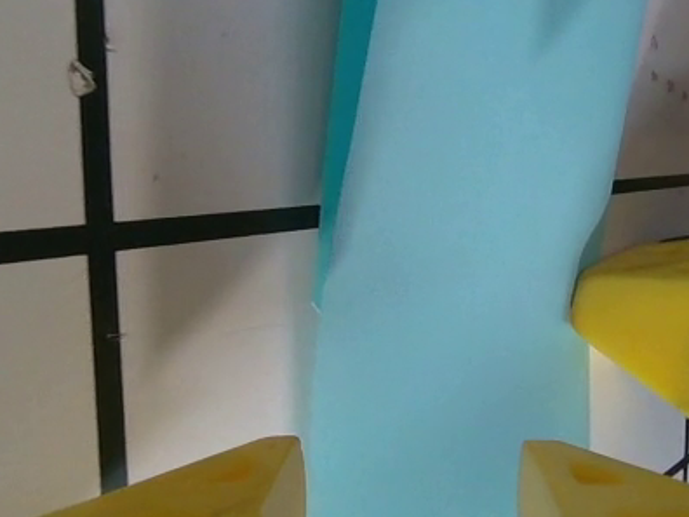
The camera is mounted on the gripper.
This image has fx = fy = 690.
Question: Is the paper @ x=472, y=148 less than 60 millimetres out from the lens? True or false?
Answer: false

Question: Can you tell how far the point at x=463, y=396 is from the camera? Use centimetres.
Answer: approx. 15.0 centimetres

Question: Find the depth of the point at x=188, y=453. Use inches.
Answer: approx. 4.3 inches

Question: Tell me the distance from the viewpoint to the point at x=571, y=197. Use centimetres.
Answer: approx. 16.6 centimetres

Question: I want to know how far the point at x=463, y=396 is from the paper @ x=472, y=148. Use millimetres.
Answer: approx. 53 millimetres

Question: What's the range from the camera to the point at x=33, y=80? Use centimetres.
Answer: approx. 8.7 centimetres

